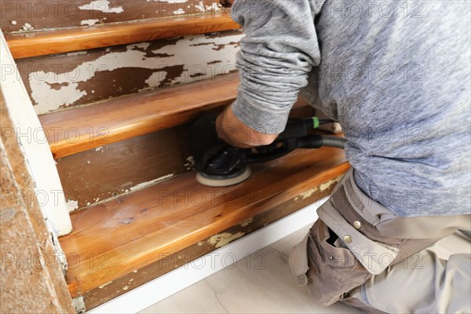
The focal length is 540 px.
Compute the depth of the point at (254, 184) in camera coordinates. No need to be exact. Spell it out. One hundred forty-eight centimetres.
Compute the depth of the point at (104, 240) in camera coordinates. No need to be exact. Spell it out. One hundred twenty-six centimetres.
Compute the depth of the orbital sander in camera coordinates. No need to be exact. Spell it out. One hundred forty-six centimetres.
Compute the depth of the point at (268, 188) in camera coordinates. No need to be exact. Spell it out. One hundred forty-five centimetres.
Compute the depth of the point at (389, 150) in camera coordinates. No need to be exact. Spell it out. One hundred ten centimetres.
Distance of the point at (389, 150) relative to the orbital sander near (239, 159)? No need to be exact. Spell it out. Forty-seven centimetres.
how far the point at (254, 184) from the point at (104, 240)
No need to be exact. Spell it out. Forty-four centimetres.
